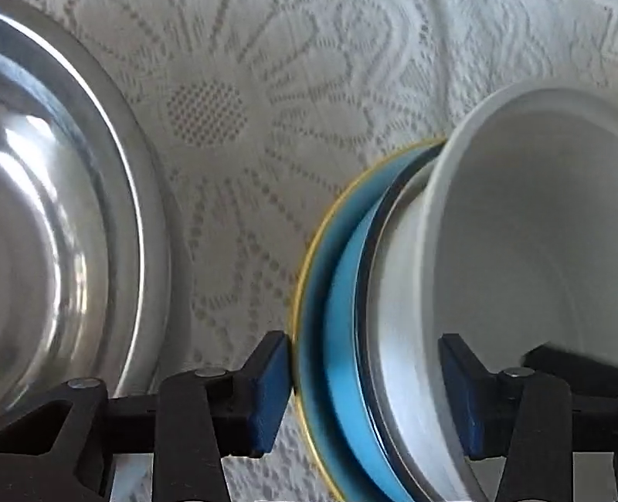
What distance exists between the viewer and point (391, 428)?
0.119 metres

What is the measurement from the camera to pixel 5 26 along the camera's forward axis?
15.2cm

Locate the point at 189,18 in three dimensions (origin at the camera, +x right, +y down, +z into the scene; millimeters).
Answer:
(-56, -105, 245)

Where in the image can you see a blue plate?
(340,317)

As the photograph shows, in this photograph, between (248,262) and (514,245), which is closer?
(514,245)

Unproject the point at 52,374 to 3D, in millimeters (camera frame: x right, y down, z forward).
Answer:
(-91, 44, 187)

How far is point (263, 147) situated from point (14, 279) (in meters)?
0.118

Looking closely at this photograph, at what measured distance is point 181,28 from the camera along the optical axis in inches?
9.57

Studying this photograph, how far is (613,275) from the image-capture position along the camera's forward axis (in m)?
0.189

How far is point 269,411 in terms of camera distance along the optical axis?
0.109 metres

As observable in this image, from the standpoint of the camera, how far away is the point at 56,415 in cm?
8.8

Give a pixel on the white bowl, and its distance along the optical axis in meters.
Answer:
[577, 269], 0.194 meters

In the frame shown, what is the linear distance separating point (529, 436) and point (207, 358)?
158mm

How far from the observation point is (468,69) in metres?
0.308

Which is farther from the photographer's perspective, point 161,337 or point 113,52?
point 113,52

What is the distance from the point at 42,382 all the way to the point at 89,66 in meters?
0.108

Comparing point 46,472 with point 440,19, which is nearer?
point 46,472

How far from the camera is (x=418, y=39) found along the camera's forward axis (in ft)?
0.959

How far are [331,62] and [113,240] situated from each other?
15.4cm
